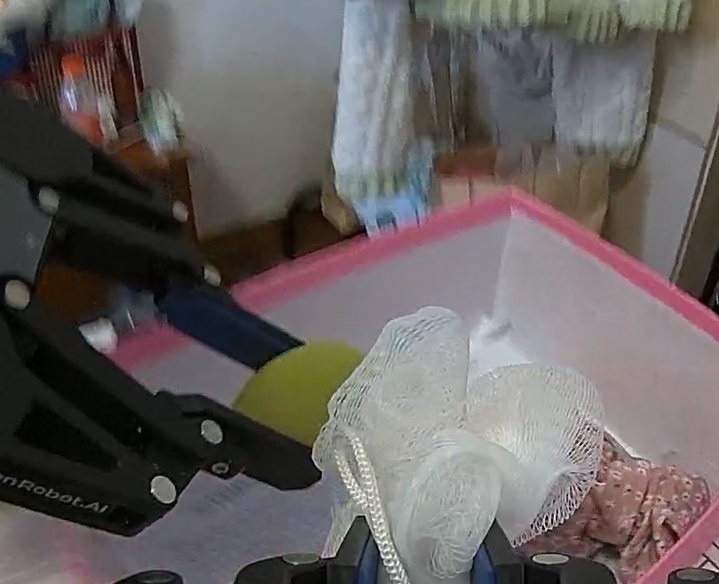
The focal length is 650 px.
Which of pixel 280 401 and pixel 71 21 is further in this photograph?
pixel 71 21

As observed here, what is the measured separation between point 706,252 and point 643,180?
0.20 metres

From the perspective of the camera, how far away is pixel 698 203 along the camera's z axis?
1.10 meters

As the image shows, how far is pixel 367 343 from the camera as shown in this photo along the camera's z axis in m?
0.36

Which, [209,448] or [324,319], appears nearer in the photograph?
[209,448]

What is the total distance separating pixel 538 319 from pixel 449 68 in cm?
121.4

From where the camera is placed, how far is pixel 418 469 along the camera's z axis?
0.410ft

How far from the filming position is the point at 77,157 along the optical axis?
19.6 cm

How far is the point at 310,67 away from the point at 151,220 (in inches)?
53.46

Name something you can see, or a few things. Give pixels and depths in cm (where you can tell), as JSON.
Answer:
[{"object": "cloth", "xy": [636, 501], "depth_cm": 26.6}, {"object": "mesh puff", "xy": [476, 426]}, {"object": "box", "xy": [644, 275], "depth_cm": 31.3}, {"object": "sponge", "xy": [294, 390], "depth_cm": 21.2}]

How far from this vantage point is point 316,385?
0.21 metres

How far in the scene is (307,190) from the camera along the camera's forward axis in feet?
5.43

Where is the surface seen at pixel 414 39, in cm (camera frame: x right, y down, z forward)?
(7.3, -36.9, 91.4)

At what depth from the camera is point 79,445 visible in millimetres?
135

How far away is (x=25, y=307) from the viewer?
0.474ft

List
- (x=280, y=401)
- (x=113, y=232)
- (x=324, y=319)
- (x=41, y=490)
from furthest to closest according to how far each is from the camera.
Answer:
(x=324, y=319)
(x=280, y=401)
(x=113, y=232)
(x=41, y=490)

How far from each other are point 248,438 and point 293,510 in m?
0.16

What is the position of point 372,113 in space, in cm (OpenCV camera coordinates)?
(1.5, -26.2, 94.6)
